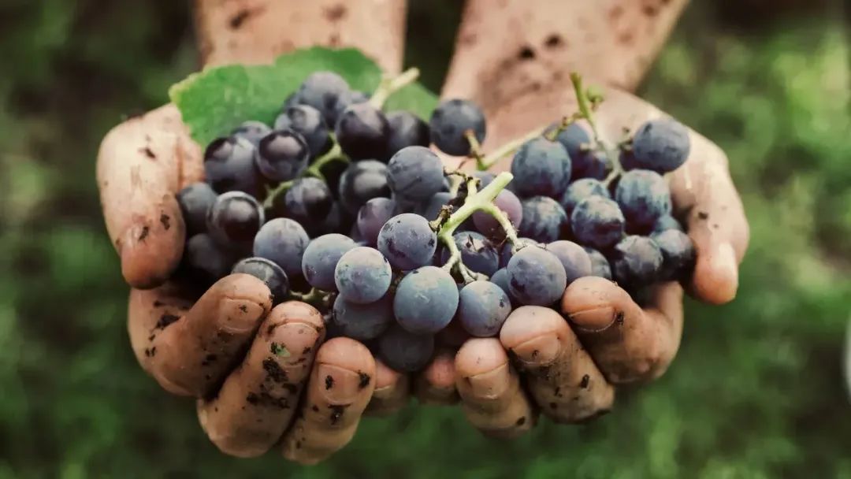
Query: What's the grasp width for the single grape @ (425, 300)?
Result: 1.8cm
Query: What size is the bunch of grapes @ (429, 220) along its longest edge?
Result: 13.9cm
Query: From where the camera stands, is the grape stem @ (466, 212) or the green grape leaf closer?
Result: the grape stem
